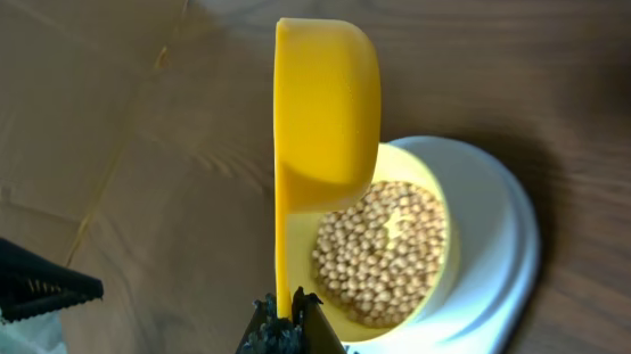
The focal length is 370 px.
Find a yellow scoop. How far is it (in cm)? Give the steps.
Pixel: (327, 65)
Edges: (276, 167), (374, 167)
Size in pixels = 374 − 276 = 98 px
Real size ≈ 2.9 cm
Distance from the camera = focal length × real size / size in pixels = 370 × 2.9 / 98 = 10.9 cm
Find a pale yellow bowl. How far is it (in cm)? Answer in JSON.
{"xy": [400, 166], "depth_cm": 21.9}
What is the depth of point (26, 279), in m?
0.253
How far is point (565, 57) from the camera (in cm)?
24.1
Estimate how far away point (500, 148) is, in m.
0.252
